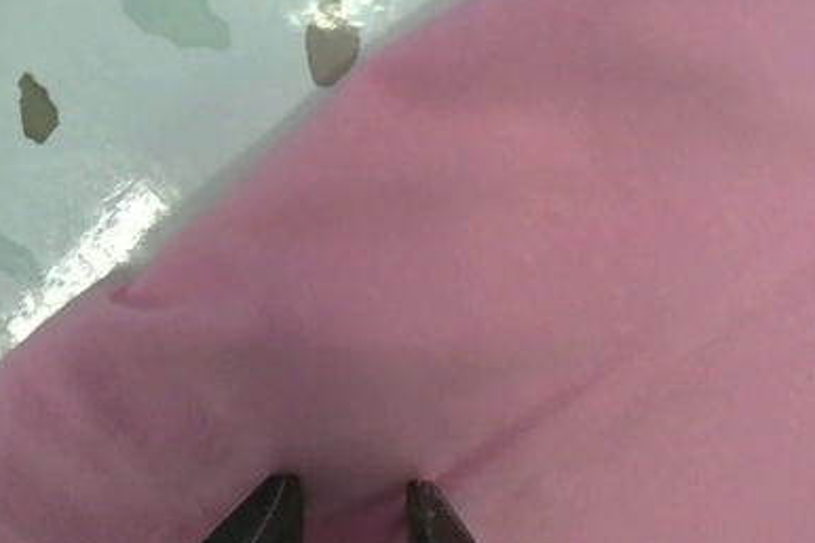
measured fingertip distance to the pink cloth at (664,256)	2.7 inches
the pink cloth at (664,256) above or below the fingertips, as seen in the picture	above
